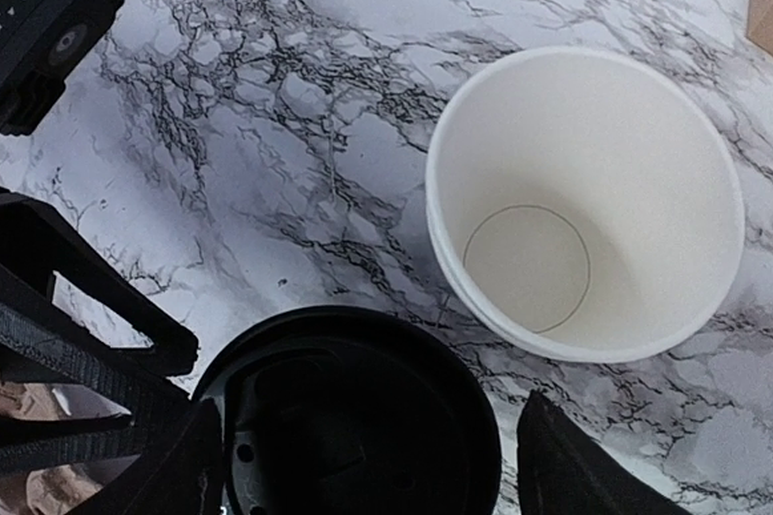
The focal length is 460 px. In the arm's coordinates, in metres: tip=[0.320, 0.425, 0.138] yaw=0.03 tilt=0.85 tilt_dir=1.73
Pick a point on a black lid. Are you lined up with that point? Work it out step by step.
Black lid: pixel (351, 423)
Where the gripper would land if lowered straight down: (376, 422)
Gap right in the picture ~ -0.006 m
Gap up in the picture ~ 0.000 m
Picture right, in the arm's axes = (cos(yaw), sin(yaw)) = (cos(0.03), sin(0.03)) = (1.000, 0.030)
Picture up, in the arm's axes = (-sin(yaw), cos(yaw)) = (-0.030, 1.000)
Move = gap right * picture right + gap up * picture up = -0.006 * (1.000, 0.030) + 0.000 * (-0.030, 1.000) = (-0.006, 0.000) m
Target = tip + move = (0.320, 0.425) + (-0.006, 0.000) = (0.314, 0.425) m
Distance to move = sqrt((-0.006)**2 + 0.000**2) = 0.006 m
Lined up (within 0.02 m)? 0.006 < 0.02, so yes
